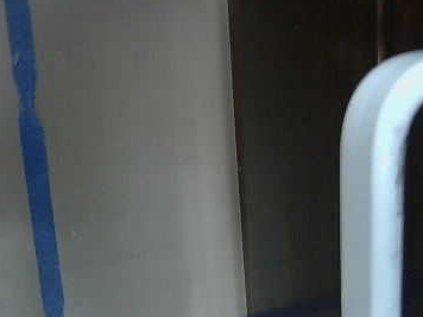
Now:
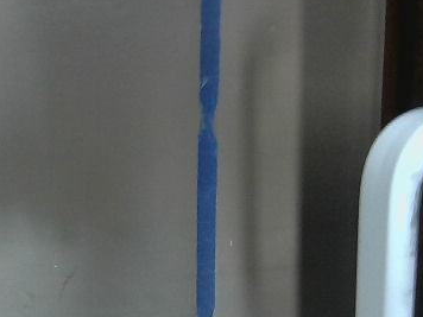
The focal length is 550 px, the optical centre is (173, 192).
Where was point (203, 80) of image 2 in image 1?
[15, 56]
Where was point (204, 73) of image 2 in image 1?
[16, 48]
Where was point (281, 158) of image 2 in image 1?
[120, 137]
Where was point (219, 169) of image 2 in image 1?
[49, 154]
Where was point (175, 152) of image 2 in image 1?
out of view
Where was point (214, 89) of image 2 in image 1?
[30, 66]
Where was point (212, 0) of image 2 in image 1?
out of view
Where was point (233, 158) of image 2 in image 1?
[64, 141]
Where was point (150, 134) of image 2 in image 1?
out of view
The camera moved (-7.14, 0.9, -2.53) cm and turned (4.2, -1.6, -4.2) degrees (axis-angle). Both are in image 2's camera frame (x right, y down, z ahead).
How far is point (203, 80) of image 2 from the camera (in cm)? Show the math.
Same point in image 1: (15, 56)
Lens distortion: small
With the camera's turn undone = (15, 56) rotated by (-4.2, 1.6, 4.2) degrees = (43, 89)
Shift in x = 43 - 203 = -160 px
Pixels from centre = 43 - 173 = -130 px
Depth = (focal length * move right - pixels from centre * move ahead) / shift = (550 * (-7.14) - (-130) * (-2.53)) / (-160) = (-3927 - 328.9) / (-160) = -4255.9 / (-160) = 26.6 cm
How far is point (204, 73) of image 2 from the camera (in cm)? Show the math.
Same point in image 1: (16, 48)
Lens distortion: small
With the camera's turn undone = (16, 48) rotated by (-4.2, 1.6, 4.2) degrees = (44, 81)
Shift in x = 44 - 204 = -160 px
Pixels from centre = 44 - 173 = -129 px
Depth = (focal length * move right - pixels from centre * move ahead) / shift = (550 * (-7.14) - (-129) * (-2.53)) / (-160) = (-3927 - 326.37) / (-160) = -4253.37 / (-160) = 26.6 cm
